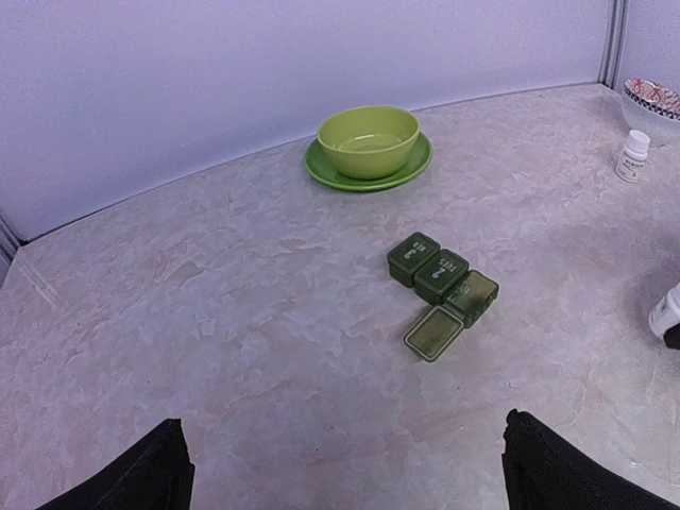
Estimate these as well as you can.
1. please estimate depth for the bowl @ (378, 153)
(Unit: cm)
35.5 centimeters.
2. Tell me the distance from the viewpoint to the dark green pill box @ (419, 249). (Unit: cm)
30.0 centimeters.
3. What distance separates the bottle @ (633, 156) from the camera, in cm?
33.6 centimeters.
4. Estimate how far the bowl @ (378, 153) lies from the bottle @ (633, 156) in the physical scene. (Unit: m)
0.307 meters.
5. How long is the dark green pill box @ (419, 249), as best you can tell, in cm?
4.3 centimeters.
